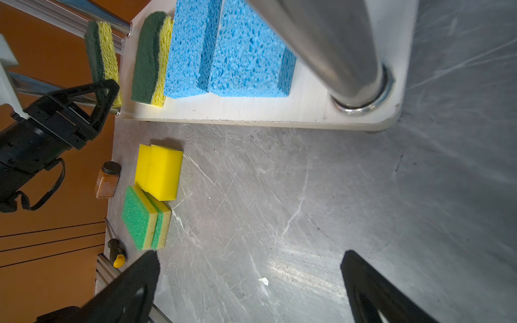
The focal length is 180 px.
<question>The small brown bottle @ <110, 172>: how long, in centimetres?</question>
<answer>11.2</answer>
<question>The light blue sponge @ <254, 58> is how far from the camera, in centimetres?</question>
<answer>13.1</answer>
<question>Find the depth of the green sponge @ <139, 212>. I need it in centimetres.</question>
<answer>33.0</answer>
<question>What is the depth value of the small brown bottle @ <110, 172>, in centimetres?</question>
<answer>52.2</answer>
